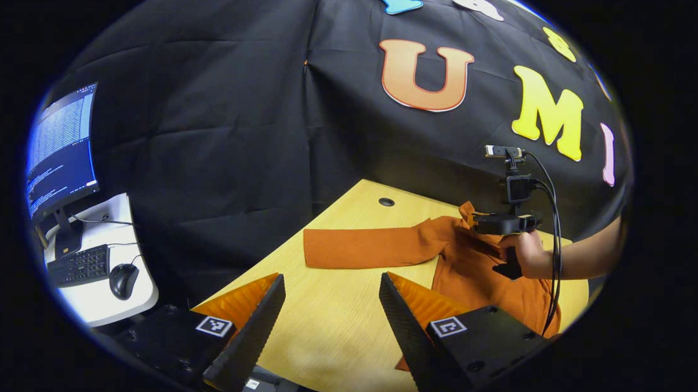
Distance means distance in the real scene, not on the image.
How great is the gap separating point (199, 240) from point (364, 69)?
93.8 cm

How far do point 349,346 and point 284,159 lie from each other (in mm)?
686

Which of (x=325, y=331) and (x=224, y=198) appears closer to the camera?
(x=325, y=331)

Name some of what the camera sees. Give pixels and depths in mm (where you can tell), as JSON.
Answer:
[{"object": "side desk", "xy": [100, 302]}, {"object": "monitor", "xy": [59, 149]}, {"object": "jacket", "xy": [478, 273], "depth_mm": 362}, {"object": "mouse", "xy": [123, 279]}, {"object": "wooden table", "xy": [326, 317], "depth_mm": 262}]

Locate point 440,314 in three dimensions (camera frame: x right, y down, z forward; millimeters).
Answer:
(51, 73, 85)

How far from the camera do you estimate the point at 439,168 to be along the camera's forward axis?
632 millimetres

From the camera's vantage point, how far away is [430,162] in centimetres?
63.6

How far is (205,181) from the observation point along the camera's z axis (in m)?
0.57

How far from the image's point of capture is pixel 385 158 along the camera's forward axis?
71.4 centimetres

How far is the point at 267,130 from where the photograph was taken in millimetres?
637

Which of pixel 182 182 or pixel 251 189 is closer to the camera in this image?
pixel 182 182

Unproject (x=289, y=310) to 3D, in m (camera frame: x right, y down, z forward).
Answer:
(-0.090, 0.206, 0.263)

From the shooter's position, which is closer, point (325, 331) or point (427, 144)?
point (325, 331)

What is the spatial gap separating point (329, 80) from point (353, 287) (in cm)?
71.7

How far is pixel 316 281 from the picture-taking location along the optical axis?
33.0 cm

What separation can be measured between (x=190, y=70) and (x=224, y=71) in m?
0.12

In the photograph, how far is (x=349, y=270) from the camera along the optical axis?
0.37m

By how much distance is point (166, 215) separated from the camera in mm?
503
